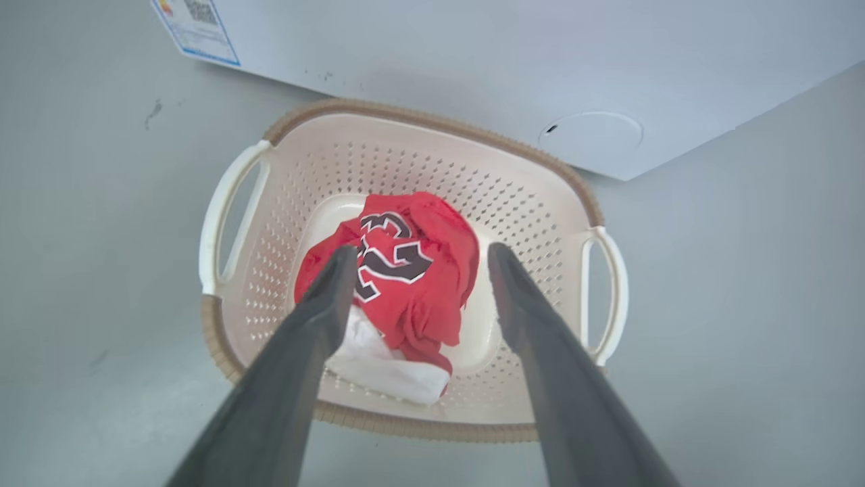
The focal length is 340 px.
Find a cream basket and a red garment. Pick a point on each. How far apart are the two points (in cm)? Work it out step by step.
Cream basket: at (347, 149), depth ~ 32.1 cm
Red garment: at (409, 232), depth ~ 31.4 cm
Offset in the image plane ~ 10.0 cm
Depth offset = 32.1 - 31.4 = 0.7 cm
Distance = sqrt(offset in the image plane**2 + depth offset**2) = sqrt(10.0**2 + 0.7**2) = 10.0 cm
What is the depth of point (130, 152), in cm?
38.3
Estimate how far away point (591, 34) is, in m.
0.271
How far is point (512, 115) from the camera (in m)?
0.387
